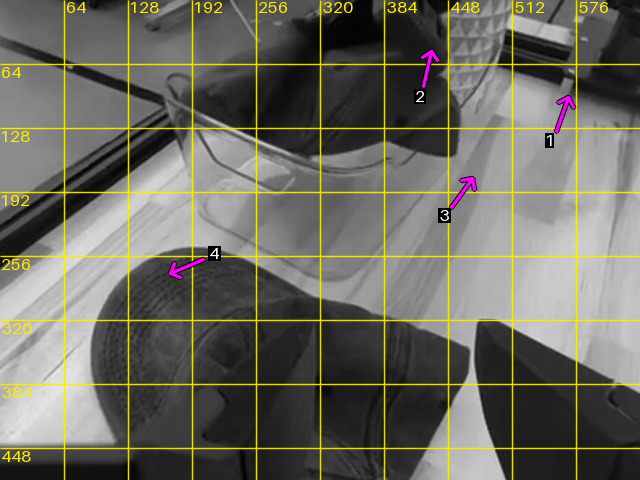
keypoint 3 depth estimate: 0.480 m.
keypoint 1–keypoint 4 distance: 0.512 m.
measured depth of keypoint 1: 0.603 m.
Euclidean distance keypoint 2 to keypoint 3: 0.199 m.
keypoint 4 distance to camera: 0.322 m.
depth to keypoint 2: 0.305 m.
